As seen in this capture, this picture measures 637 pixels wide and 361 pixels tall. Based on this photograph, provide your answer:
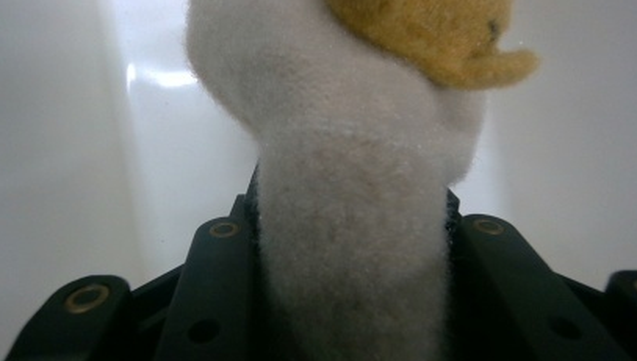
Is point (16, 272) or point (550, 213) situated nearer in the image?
point (16, 272)

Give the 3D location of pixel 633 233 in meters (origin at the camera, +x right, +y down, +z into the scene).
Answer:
(0.176, 0.030, 0.192)

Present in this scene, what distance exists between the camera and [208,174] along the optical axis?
0.533 ft

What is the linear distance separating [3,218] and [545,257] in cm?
26.2

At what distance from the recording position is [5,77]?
14.2cm

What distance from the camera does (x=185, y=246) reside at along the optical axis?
160mm

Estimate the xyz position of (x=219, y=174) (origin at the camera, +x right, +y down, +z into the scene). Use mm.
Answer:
(-48, -3, 163)

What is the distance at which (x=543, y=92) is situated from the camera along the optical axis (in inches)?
7.47

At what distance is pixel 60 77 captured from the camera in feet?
0.477

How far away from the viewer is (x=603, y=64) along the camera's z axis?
19.5 cm

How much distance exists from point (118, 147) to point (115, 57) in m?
0.043

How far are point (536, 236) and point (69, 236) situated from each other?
0.230m

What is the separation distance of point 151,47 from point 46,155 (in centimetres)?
6.7

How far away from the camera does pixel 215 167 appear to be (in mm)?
163

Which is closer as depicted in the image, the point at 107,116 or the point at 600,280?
the point at 107,116

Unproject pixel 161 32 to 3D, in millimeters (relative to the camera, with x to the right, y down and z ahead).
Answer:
(-76, -72, 161)

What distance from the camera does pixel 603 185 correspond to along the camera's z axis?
7.53 inches

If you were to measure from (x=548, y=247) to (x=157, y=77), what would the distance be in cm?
22.1

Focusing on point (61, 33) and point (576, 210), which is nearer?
point (61, 33)

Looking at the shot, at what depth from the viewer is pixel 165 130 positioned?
0.526ft
